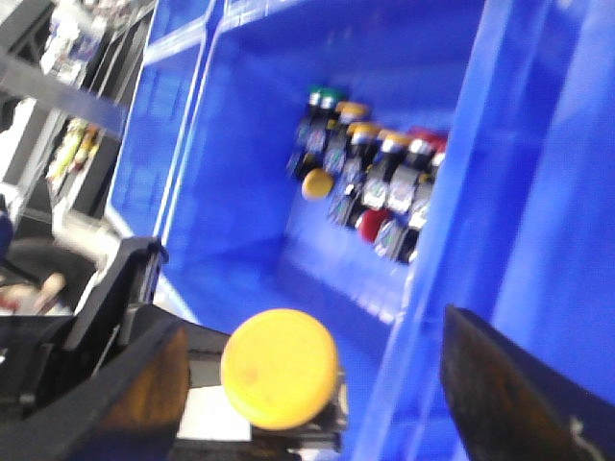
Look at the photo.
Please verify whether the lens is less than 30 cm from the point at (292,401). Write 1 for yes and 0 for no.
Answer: 1
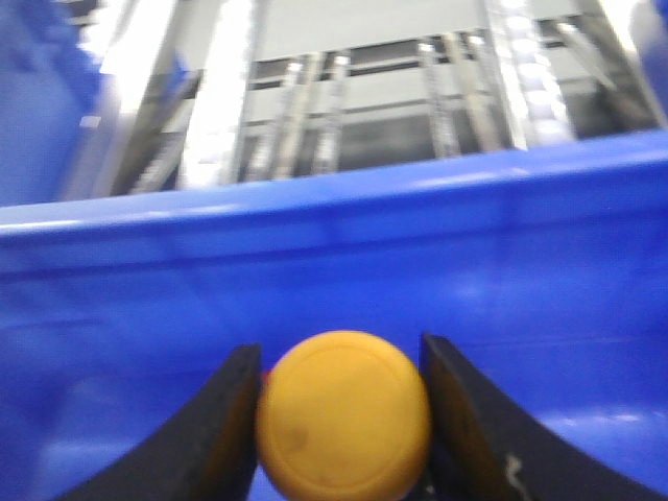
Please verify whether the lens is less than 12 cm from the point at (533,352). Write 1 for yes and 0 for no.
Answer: 0
